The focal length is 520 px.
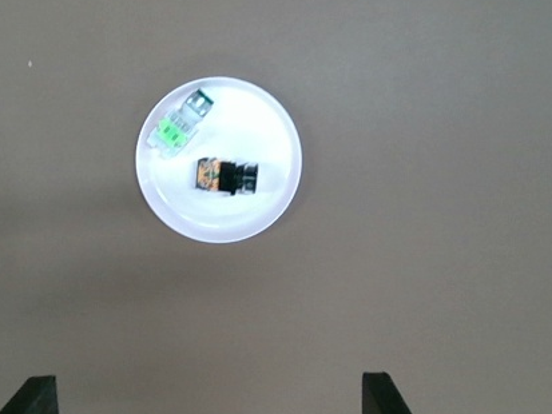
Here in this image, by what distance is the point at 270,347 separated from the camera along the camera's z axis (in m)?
0.630

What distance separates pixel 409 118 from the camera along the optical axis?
1.942 ft

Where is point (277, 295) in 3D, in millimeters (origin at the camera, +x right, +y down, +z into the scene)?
(1, 105, 619)

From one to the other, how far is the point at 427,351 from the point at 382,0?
413 mm

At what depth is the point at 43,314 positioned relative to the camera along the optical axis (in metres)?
0.609

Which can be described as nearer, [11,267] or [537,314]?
[11,267]

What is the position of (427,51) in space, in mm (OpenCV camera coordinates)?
(167, -173, 581)

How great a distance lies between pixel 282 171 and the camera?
0.589 meters

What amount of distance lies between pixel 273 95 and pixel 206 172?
0.115m

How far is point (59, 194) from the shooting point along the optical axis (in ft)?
1.926

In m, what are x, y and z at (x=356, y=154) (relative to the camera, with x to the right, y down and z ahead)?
(0.091, -0.060, 0.596)

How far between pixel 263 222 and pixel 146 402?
271mm

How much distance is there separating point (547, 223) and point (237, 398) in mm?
423

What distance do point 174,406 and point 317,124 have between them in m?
0.384

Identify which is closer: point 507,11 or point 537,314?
point 507,11

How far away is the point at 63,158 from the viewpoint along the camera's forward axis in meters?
0.580

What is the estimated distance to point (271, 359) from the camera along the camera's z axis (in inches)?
24.89

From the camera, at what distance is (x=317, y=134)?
23.23 inches

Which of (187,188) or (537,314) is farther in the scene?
(537,314)

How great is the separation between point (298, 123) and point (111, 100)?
0.213 meters

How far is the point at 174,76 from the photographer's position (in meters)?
0.572
